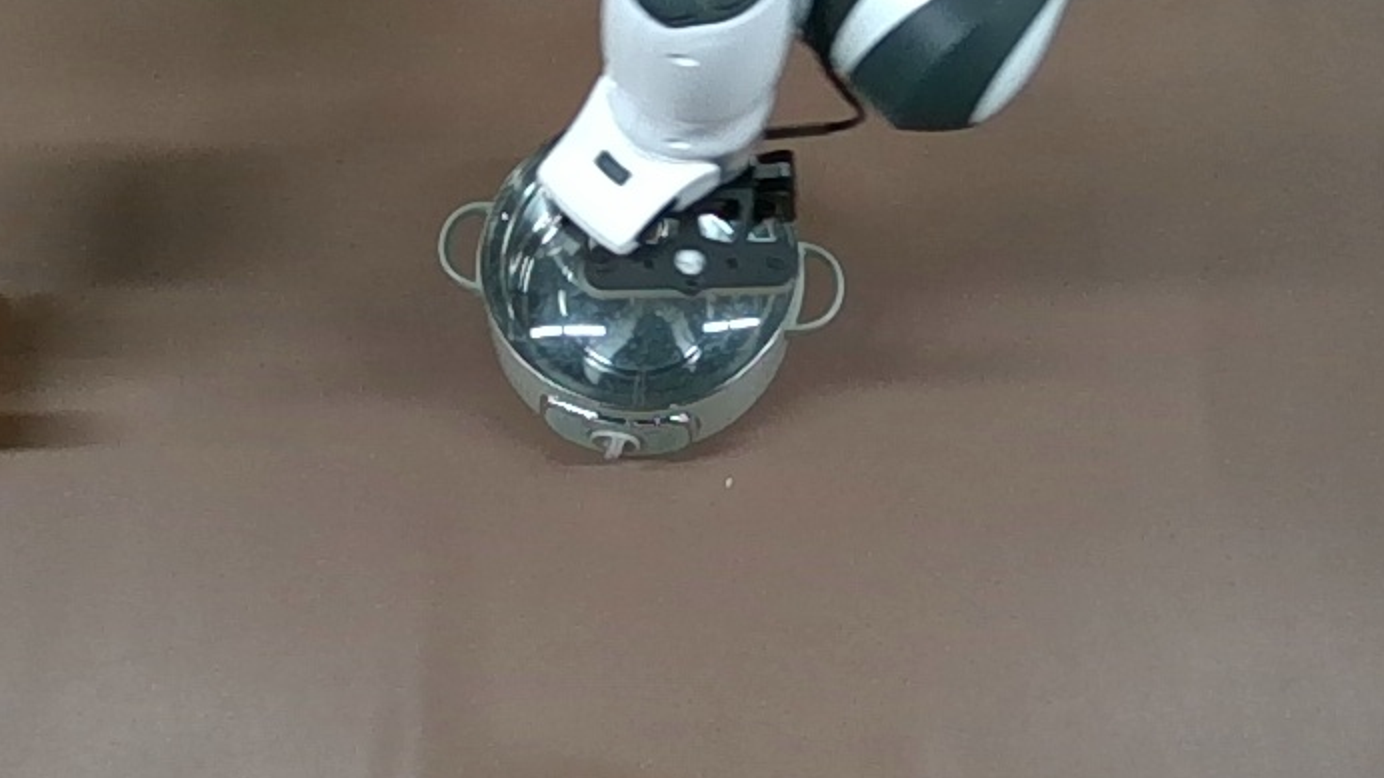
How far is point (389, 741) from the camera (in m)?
1.004
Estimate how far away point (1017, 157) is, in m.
1.167
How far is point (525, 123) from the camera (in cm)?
118.5
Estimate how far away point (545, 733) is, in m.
1.006
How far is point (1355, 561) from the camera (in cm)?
103.5
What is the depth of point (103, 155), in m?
1.184
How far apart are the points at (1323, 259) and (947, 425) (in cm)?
36.8
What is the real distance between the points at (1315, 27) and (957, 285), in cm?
43.2
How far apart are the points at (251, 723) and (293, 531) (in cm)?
14.9
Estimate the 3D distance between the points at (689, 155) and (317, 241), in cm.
57.1
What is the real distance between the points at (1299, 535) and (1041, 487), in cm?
20.3
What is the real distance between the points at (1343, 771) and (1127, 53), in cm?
61.7
